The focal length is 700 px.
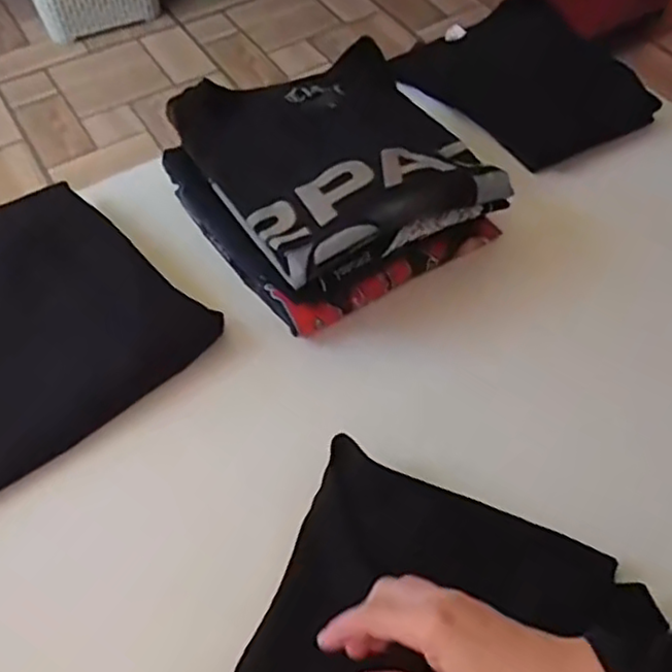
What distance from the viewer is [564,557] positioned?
50.1cm

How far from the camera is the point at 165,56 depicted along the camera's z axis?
7.101 ft

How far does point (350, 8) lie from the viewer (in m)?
2.273

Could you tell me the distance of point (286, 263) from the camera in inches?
22.69

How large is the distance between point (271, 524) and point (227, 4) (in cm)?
223.5

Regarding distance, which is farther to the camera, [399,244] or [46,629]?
[399,244]

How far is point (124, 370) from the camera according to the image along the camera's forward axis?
0.609 meters

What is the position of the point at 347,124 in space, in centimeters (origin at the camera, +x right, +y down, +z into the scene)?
(1.1, -20.0, 65.8)

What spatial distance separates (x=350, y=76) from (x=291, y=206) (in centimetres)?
19.8

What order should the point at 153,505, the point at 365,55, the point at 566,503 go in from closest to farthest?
1. the point at 153,505
2. the point at 365,55
3. the point at 566,503

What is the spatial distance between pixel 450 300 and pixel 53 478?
0.539 meters

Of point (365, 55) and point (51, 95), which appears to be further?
point (51, 95)

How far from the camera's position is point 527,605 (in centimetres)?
47.8

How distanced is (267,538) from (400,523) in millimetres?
120

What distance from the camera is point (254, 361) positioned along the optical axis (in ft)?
2.075

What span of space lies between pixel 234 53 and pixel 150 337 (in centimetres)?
178.8

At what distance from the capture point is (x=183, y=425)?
595mm

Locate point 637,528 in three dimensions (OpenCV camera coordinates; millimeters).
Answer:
(410, 262, 943)

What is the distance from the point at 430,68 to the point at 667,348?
0.442 metres

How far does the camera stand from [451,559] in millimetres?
496

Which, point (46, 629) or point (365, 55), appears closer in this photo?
point (46, 629)

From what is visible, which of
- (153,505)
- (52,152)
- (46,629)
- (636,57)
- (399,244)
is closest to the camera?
(46,629)

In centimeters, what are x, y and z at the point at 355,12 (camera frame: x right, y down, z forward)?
(6.2, -105.2, 227.1)
